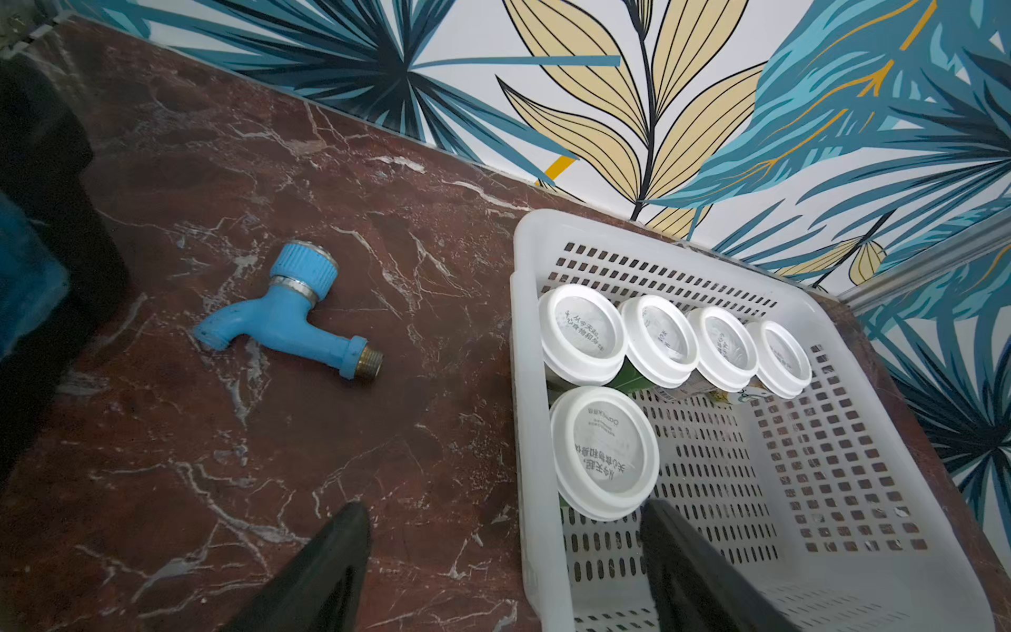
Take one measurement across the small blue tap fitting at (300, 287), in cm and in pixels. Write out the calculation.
Real span ≈ 7.0 cm
Edges: (286, 352), (310, 243)
Span in pixels = √((310 - 286)² + (352 - 243)²) = 112 px
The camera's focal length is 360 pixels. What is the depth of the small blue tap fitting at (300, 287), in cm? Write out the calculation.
Depth = focal length · real span / span in pixels = 360 · 7.0 / 112 = 22.5 cm
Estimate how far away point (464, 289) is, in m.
0.33
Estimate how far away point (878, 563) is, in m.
0.28
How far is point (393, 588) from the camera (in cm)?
20.5
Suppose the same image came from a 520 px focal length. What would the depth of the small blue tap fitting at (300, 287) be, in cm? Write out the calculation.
Depth = focal length · real span / span in pixels = 520 · 7.0 / 112 = 32.5 cm
